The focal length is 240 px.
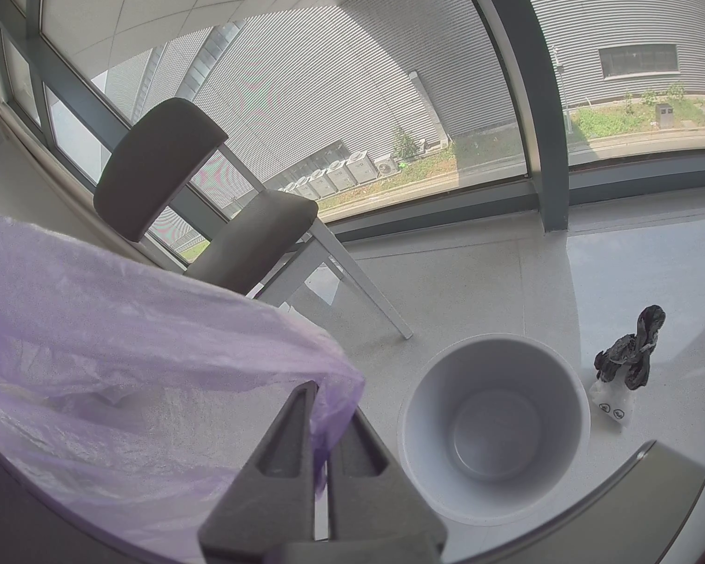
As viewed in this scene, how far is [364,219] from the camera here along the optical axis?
0.918 m

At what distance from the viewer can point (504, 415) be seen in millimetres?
403

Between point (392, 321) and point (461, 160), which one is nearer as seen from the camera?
point (392, 321)

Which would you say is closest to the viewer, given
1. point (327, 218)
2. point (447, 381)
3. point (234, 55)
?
point (447, 381)

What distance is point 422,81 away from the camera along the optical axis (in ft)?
1.566

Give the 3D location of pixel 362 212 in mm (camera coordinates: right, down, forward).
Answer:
(44, -275, 947)

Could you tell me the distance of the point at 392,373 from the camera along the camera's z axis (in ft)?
1.929

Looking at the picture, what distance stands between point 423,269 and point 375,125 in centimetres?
44.6

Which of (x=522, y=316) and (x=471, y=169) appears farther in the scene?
(x=471, y=169)

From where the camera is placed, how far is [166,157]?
434 millimetres

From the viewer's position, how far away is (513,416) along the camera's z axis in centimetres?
39.2

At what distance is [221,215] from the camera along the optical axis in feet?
3.989

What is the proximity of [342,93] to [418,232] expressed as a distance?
497 mm

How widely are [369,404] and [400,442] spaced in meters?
0.311

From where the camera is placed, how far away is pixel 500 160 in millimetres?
590

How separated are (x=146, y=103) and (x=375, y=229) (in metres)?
1.157

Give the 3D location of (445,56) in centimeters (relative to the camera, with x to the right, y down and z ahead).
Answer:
(23.7, -50.9, 41.0)

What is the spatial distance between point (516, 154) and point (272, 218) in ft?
2.192

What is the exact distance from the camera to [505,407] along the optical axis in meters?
0.408

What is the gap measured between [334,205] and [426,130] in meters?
0.472

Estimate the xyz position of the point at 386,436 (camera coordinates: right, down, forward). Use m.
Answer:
(0.086, 0.354, 0.510)

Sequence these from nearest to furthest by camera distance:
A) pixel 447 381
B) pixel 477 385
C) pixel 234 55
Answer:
pixel 447 381, pixel 477 385, pixel 234 55

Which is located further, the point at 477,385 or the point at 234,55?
the point at 234,55
